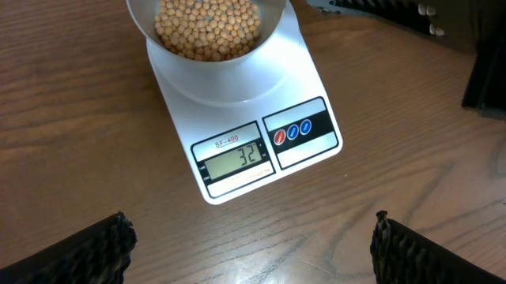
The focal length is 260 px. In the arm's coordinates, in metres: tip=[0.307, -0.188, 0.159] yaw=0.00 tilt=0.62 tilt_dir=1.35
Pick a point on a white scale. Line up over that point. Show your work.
White scale: pixel (258, 132)
Spot straight below the gripper: (229, 200)
Offset right in the image ~ 0.026 m
Offset up in the image ~ 0.065 m
Image right, in the arm's axes = (cos(yaw), sin(yaw)) = (cos(0.00), sin(0.00)) = (1.000, 0.000)
Image up, in the arm's axes = (-sin(yaw), cos(yaw)) = (0.000, 1.000)
Move = offset right * image right + offset up * image up = 0.026 * (1.000, 0.000) + 0.065 * (0.000, 1.000) = (0.026, 0.065) m
Goal = tip + move = (0.307, -0.188) + (0.026, 0.065) = (0.333, -0.123) m
Distance to move = sqrt(0.026**2 + 0.065**2) = 0.070 m
Lined up before the move (within 0.02 m)? 0.070 >= 0.02, so no
